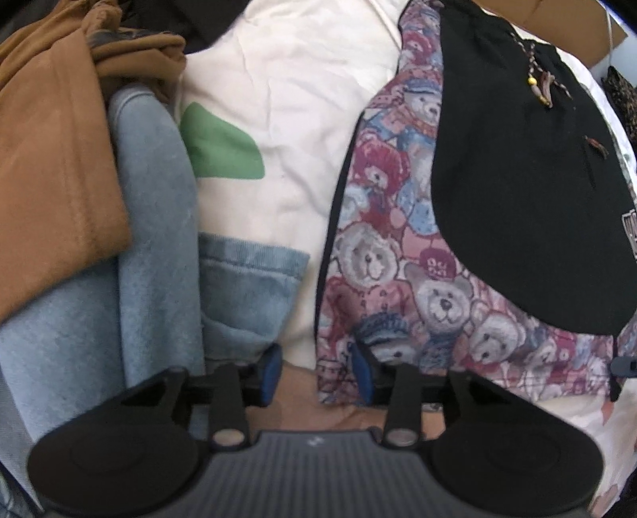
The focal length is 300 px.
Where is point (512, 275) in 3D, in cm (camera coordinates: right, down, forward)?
(16.0, -0.7, 19.9)

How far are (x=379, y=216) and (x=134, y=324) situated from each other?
0.152 metres

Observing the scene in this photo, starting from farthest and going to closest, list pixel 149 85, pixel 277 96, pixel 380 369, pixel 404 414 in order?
pixel 277 96 > pixel 149 85 > pixel 380 369 > pixel 404 414

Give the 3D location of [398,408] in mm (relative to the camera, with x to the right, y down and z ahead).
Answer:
(23, 33, 72)

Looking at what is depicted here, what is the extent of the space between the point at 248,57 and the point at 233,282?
20.2 centimetres

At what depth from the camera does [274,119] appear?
19.5 cm

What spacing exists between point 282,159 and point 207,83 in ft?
0.336

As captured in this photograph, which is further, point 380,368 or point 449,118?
point 449,118

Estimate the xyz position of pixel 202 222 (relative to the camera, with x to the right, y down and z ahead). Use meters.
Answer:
(-0.071, -0.039, 0.178)

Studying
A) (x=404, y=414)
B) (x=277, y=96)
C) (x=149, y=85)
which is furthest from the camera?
(x=277, y=96)

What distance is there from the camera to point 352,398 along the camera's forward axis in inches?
6.61

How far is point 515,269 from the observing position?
0.200 meters

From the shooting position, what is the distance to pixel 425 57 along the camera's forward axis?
0.722 feet

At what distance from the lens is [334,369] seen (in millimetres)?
167

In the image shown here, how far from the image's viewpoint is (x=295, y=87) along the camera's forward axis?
0.202 m

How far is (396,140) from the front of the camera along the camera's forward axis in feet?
0.640

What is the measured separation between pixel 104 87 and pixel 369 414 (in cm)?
25.5

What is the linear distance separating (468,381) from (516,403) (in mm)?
20

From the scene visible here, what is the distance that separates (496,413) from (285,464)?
5.6cm

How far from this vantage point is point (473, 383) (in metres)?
0.083

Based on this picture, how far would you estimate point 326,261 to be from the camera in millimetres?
175

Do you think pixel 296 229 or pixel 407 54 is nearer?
pixel 296 229

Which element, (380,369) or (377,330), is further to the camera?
(377,330)
